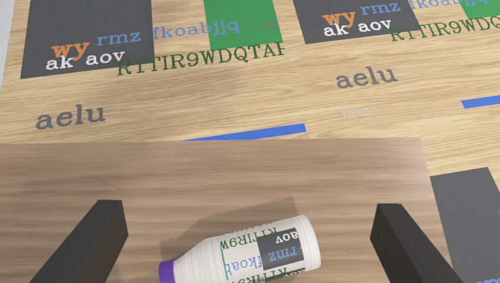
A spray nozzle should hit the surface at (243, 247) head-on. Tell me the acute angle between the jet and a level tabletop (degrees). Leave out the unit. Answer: 73
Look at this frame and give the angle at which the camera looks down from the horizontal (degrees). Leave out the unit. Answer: 67
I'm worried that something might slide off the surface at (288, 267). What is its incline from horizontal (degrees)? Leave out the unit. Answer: 46
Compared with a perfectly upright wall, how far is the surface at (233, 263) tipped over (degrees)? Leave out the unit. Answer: 82
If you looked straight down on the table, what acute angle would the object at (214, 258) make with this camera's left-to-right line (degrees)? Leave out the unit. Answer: 14
